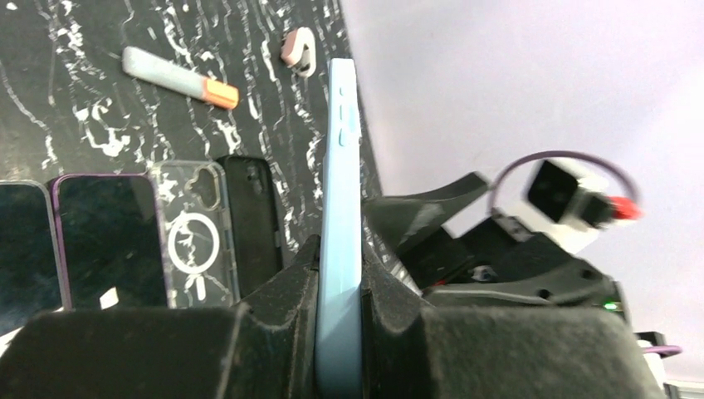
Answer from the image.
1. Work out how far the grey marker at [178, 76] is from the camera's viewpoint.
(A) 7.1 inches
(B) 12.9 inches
B
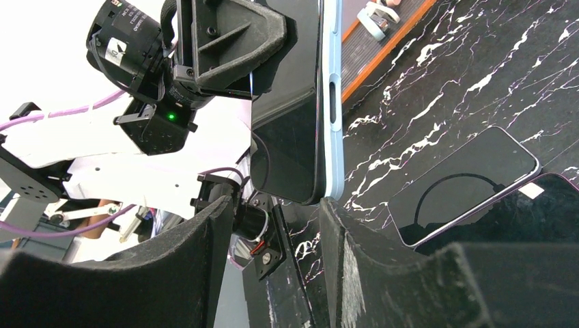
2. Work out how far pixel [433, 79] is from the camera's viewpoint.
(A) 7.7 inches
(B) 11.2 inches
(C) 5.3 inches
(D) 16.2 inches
D
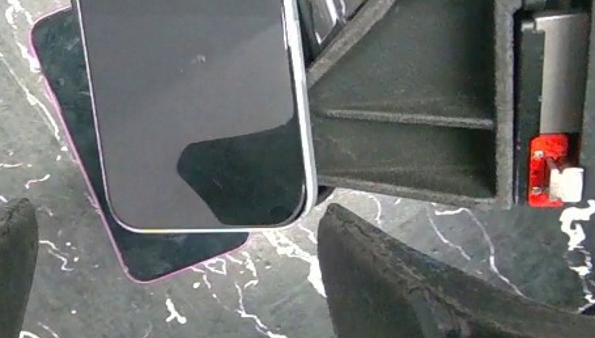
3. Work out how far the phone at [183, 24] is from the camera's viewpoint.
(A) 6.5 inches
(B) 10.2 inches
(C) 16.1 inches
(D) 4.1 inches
A
